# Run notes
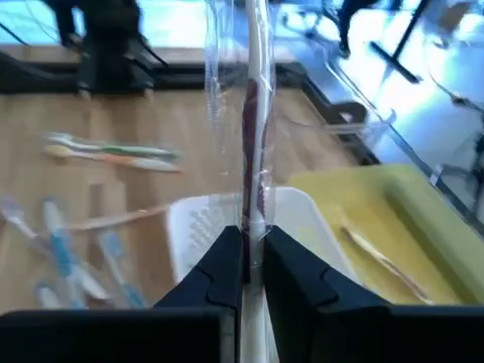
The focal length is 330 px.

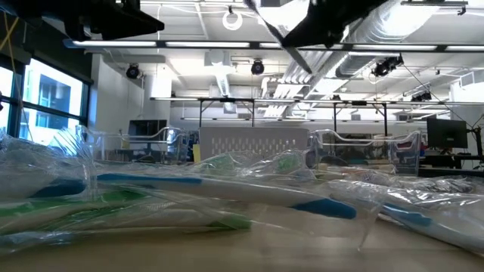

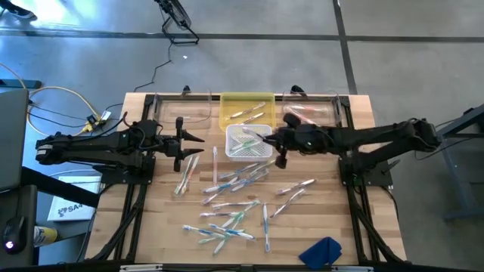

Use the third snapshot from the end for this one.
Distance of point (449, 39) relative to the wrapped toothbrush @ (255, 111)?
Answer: Around 4375 millimetres, point to point.
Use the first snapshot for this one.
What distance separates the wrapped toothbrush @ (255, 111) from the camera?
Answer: I'd estimate 98 millimetres.
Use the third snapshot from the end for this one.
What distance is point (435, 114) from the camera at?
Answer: Looks like 2485 millimetres.
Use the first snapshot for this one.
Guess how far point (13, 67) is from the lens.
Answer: About 488 millimetres from the camera.
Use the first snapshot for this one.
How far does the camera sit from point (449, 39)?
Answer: It's roughly 3575 millimetres from the lens.
